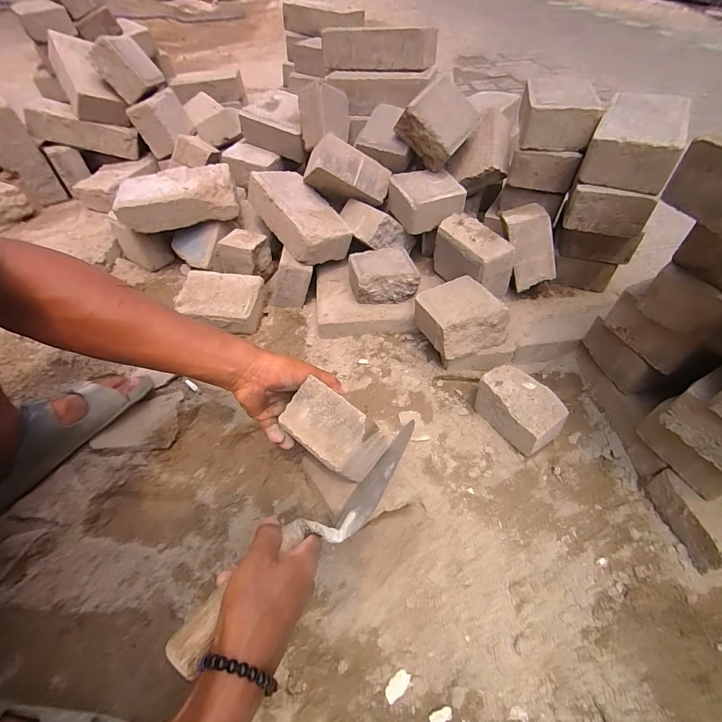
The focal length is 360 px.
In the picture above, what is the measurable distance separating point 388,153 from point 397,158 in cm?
1.8

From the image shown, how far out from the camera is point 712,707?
341 millimetres

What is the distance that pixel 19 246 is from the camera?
30.2cm

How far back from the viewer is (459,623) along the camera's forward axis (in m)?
0.40

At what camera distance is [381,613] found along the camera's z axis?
40.3cm

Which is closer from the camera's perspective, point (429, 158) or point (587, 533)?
point (587, 533)

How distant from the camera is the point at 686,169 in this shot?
0.33 m

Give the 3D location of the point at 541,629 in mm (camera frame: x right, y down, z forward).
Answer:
(193, 287, 389)

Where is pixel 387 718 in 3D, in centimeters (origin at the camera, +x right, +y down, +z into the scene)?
(2.5, 34.6, 35.3)

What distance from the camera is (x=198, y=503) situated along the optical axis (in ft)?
1.56

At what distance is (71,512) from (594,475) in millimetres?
679

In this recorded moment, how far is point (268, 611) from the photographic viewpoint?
0.28 metres

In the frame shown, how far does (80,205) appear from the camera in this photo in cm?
86.5

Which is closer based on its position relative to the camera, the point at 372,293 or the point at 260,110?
the point at 372,293

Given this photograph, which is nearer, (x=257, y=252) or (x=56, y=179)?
(x=257, y=252)

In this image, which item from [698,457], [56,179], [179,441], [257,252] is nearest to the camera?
[698,457]

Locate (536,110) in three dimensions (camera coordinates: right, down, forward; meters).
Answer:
(0.266, -0.379, 0.552)

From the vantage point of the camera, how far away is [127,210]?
656mm

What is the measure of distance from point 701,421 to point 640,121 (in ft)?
1.35

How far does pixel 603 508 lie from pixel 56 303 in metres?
0.64

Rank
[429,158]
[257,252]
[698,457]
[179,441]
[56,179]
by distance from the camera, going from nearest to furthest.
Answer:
[698,457] → [179,441] → [429,158] → [257,252] → [56,179]

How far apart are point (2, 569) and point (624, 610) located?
69.4 centimetres

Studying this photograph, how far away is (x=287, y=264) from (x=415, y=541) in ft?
1.58
